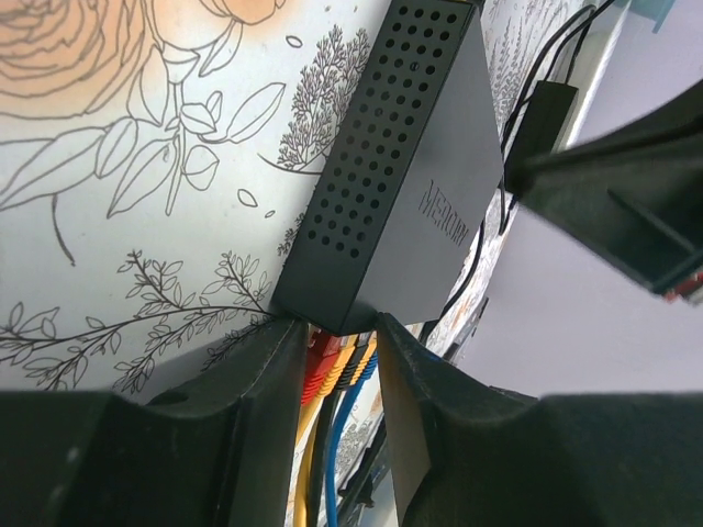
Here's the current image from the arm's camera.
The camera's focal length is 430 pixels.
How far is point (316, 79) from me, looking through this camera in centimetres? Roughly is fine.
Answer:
Roughly 11 cm
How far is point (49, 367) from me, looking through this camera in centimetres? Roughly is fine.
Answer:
Roughly 8 cm
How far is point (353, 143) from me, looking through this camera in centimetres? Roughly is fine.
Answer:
Roughly 12 cm
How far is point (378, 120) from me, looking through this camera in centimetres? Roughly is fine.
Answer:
Roughly 12 cm
